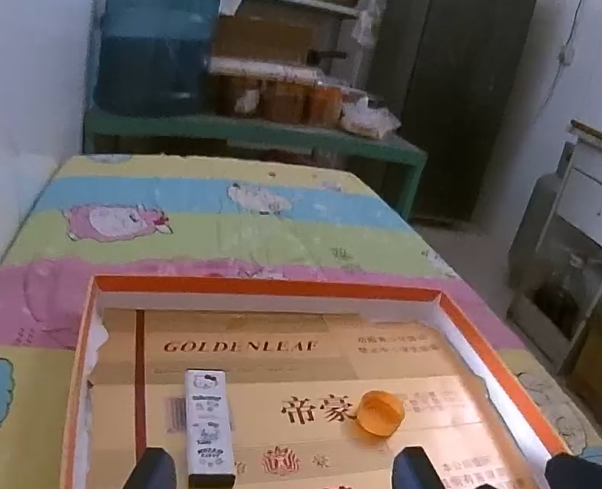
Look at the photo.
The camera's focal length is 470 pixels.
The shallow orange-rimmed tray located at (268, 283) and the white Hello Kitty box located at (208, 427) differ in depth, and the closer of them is the white Hello Kitty box.
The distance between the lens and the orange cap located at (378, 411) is 28.8 cm.
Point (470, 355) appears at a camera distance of 36.4 cm.
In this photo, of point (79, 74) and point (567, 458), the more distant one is point (79, 74).
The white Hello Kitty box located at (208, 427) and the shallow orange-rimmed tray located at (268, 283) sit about 14.6 cm from each other.
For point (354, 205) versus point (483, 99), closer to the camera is point (354, 205).
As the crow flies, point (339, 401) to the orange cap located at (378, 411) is 2.7 cm.
